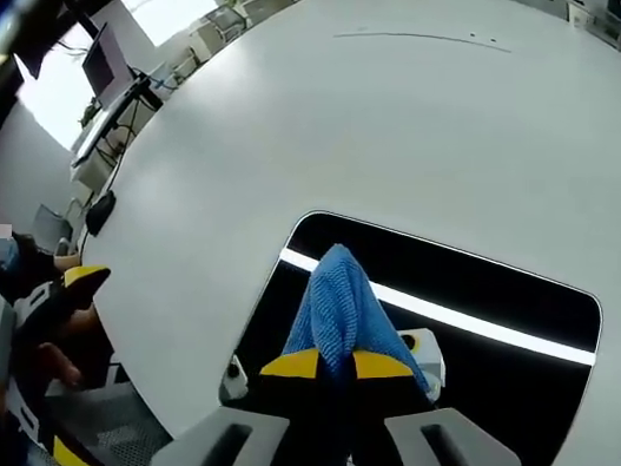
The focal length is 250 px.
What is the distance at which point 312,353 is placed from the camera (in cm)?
9.4

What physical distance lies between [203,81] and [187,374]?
58.1 centimetres

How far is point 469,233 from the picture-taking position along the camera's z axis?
13.2 cm

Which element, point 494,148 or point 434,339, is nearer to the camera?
point 434,339

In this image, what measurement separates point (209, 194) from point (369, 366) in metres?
0.22

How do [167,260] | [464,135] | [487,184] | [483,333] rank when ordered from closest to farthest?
1. [483,333]
2. [487,184]
3. [464,135]
4. [167,260]

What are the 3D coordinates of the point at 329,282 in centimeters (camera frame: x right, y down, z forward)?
(0.9, 2.3, 11.2)

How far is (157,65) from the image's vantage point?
109.12 inches

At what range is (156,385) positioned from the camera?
0.16 meters

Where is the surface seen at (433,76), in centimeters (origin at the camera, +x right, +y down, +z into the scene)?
(13.4, -17.7, 21.1)

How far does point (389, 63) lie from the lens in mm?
247

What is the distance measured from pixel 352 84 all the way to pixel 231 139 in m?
0.15

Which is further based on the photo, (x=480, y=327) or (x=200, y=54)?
(x=200, y=54)

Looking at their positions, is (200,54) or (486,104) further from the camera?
(200,54)

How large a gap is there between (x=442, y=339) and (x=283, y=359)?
0.277 ft

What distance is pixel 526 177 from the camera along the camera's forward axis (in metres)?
0.13

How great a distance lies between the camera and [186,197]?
252 mm

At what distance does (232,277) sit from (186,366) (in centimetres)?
8.6

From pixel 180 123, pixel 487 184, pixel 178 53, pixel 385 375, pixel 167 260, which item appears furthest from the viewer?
pixel 178 53

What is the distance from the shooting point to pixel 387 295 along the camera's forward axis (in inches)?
5.24

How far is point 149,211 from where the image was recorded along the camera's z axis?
27.7 cm

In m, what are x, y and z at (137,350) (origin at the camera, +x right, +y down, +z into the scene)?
(-0.181, 0.119, 0.188)

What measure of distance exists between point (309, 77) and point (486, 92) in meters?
0.22
